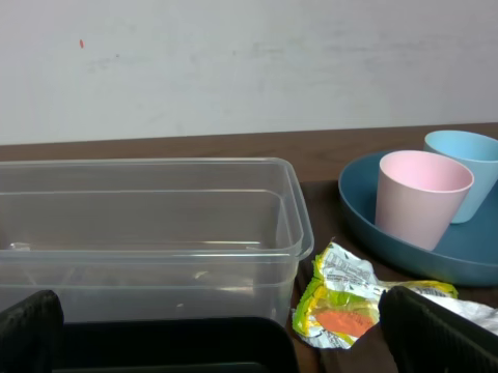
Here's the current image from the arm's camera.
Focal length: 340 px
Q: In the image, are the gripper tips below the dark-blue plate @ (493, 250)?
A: Yes.
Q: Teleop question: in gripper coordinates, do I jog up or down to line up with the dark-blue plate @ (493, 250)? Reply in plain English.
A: For pointing at the dark-blue plate @ (493, 250), the required vertical shift in the end effector's frame is down.
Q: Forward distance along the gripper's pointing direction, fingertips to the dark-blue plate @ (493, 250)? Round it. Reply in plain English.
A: Moving straight along its axis, the tool tip reaches the level of the dark-blue plate after 20 centimeters.
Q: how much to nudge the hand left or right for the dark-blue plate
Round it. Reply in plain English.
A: I need to move sideways to line up with the dark-blue plate, and the move is 27 centimeters right.
